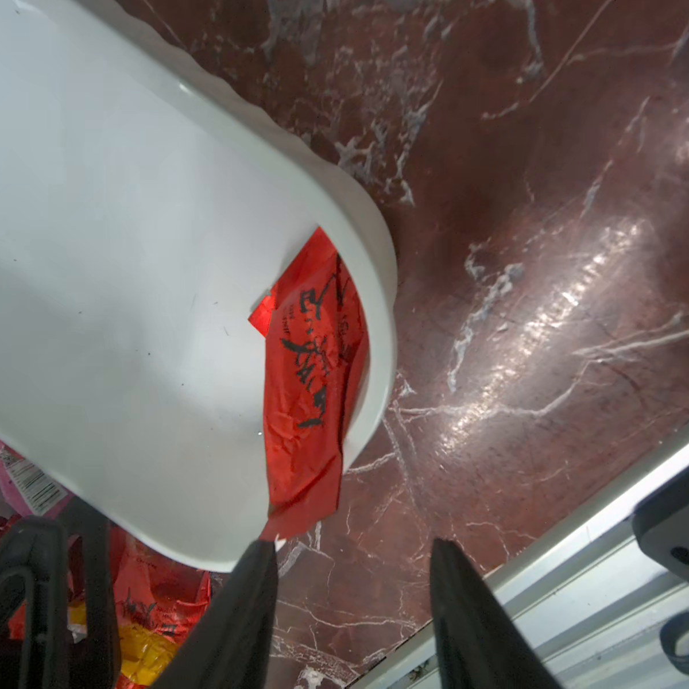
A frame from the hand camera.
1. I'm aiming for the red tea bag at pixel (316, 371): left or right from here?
left
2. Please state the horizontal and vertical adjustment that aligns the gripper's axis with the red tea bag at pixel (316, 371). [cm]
left: 1.2 centimetres, up: 2.5 centimetres
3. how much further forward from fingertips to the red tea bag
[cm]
4.2 centimetres
